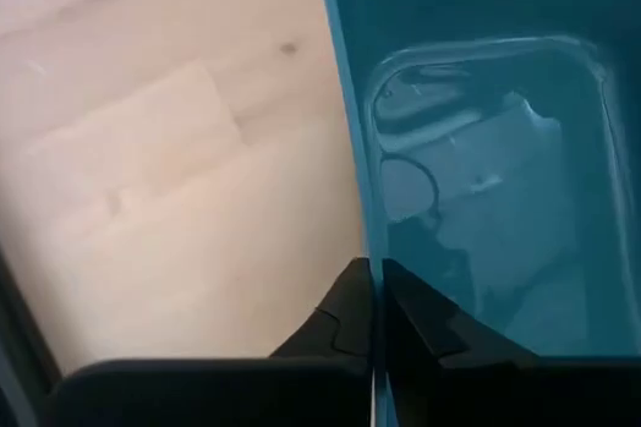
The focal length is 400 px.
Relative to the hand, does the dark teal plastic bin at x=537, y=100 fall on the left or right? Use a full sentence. To reach the dark teal plastic bin at x=537, y=100, the hand has to go right.
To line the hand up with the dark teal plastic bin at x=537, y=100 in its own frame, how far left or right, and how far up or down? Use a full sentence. The alignment correction needed for the dark teal plastic bin at x=537, y=100 in the gripper frame is 0.072 m right and 0.042 m up.
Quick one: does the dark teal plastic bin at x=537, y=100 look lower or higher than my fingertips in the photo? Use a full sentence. The dark teal plastic bin at x=537, y=100 is higher in the photo.
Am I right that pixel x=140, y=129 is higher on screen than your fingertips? Yes.
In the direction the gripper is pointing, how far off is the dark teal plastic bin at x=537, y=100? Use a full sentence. Ignoring sideways offset, the dark teal plastic bin at x=537, y=100 is ahead of the fingertips along the tool axis by 0.075 m.
